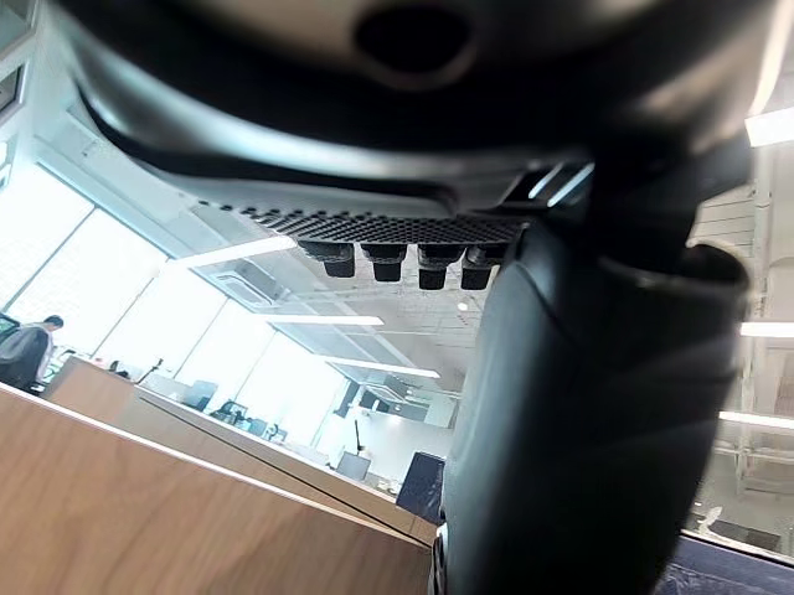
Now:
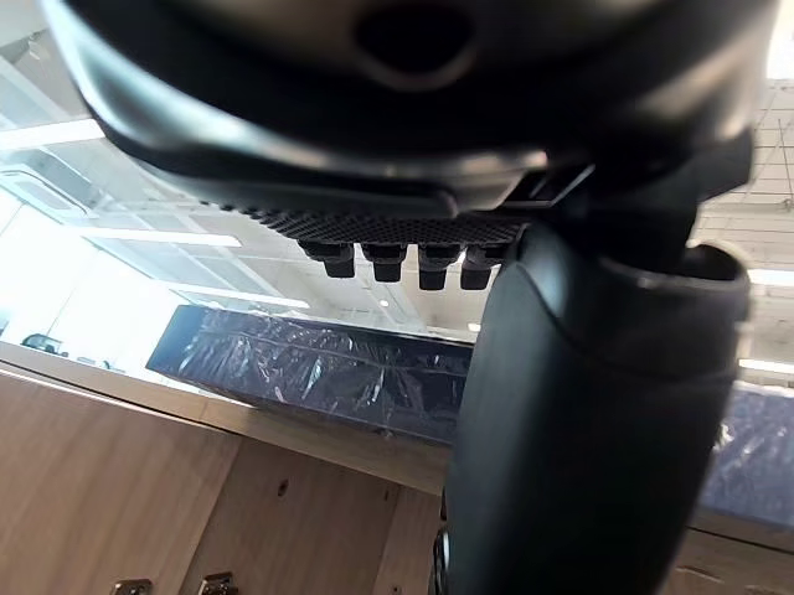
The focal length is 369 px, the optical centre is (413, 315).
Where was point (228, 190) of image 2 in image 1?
on the gripper
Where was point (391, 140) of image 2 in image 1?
on the gripper
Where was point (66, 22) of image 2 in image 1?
on the gripper
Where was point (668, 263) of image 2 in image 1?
on the gripper
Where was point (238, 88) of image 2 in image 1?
on the gripper
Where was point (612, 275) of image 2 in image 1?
on the gripper
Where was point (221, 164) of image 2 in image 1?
on the gripper
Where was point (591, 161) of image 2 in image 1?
on the gripper
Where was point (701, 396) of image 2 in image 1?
on the gripper
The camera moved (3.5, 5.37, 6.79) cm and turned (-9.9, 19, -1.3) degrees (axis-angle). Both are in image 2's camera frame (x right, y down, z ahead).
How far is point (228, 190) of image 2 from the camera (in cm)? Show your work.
In image 1: it moves with the camera, so can't triangulate
Depth by eye ~ 5.5 cm
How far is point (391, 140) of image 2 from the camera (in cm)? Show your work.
In image 1: it moves with the camera, so can't triangulate
Depth by eye ~ 4.7 cm
